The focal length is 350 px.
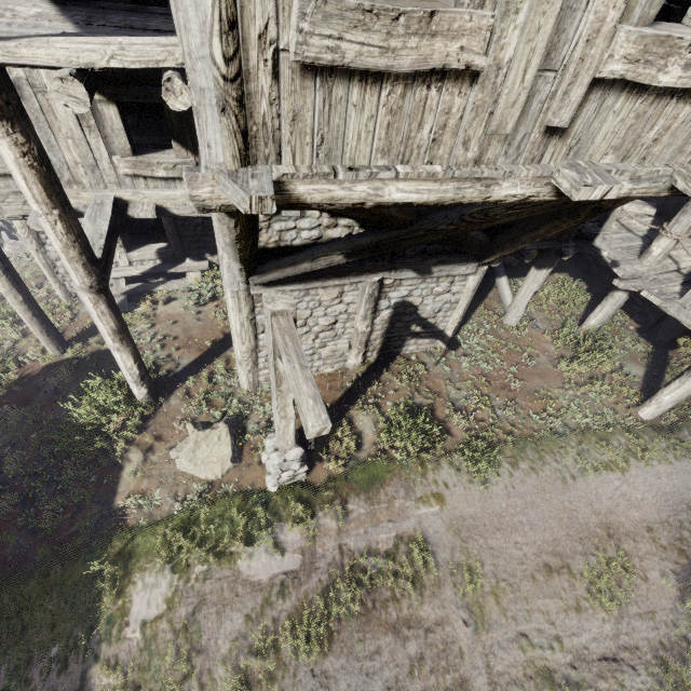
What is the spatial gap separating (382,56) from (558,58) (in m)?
1.42

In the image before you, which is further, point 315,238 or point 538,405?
point 538,405

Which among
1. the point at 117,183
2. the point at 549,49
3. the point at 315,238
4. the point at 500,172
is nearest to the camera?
the point at 549,49

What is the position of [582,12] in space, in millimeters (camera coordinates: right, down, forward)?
(1644, -2310, 2396)

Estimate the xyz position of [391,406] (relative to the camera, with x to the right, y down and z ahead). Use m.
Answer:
(1.06, 1.41, 7.97)

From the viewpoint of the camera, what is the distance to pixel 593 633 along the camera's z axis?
5.54 meters

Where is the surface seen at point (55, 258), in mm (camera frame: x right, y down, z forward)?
(-8004, -2400, 9539)

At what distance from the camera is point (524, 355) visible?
29.9ft

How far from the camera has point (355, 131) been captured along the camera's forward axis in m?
2.58

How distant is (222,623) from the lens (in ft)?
17.8

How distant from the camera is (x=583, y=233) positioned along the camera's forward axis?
9.24m

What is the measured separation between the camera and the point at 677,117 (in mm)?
3219

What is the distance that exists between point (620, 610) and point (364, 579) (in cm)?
429

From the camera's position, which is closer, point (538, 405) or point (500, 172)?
point (500, 172)

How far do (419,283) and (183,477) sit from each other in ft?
20.5

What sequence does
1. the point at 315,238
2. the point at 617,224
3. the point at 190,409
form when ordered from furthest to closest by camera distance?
the point at 617,224, the point at 190,409, the point at 315,238

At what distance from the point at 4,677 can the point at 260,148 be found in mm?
7938

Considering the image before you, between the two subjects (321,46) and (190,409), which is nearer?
(321,46)

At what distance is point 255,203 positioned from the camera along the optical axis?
2371mm

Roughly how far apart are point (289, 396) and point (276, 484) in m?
2.83

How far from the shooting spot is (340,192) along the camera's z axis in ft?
9.16

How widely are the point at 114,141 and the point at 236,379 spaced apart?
17.1ft

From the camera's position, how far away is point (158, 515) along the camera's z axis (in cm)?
661
